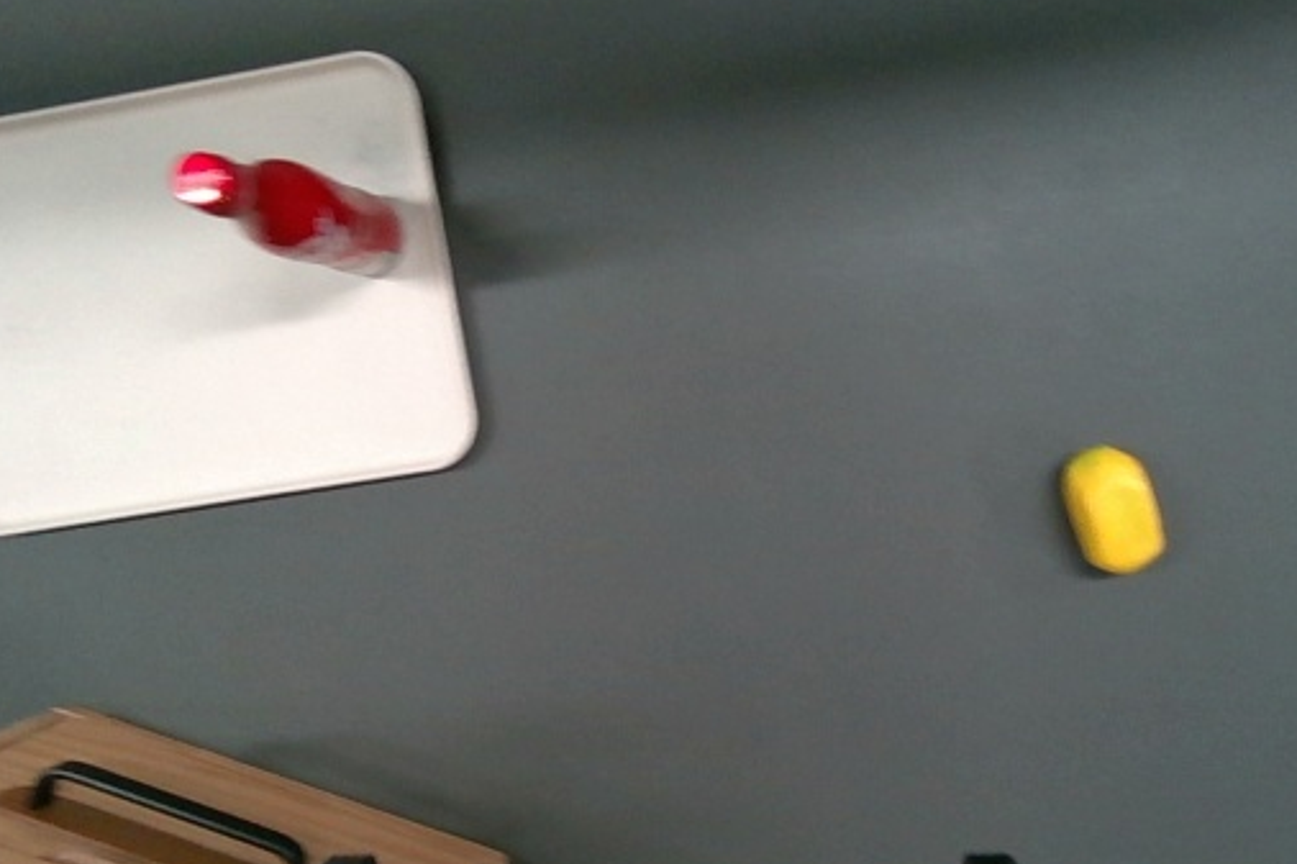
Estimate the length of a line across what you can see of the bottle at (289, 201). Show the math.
Actual size ≈ 4.8 cm
Edge pixels: (269, 250), (304, 168)
Size in the image = sqrt((304 - 269)^2 + (250 - 168)^2) = 89 px
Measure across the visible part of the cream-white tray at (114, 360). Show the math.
Actual size ≈ 26.7 cm
Edge pixels: (136, 97), (208, 503)
Size in the image = sqrt((208 - 136)^2 + (503 - 97)^2) = 412 px
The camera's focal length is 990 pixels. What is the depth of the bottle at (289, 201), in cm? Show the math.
Distance from the camera = focal length * actual size / size in the image = 990 * 4.8 / 89 = 53.4 cm
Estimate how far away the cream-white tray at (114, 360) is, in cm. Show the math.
Distance from the camera = focal length * actual size / size in the image = 990 * 26.7 / 412 = 64.2 cm
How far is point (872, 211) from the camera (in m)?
0.622
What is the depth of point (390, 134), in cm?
62.8
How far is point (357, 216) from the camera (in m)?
0.565
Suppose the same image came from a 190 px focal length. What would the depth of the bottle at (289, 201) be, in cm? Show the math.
Distance from the camera = focal length * actual size / size in the image = 190 * 4.8 / 89 = 10.2 cm
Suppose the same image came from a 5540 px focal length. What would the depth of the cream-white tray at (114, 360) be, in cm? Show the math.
Distance from the camera = focal length * actual size / size in the image = 5540 * 26.7 / 412 = 359.0 cm
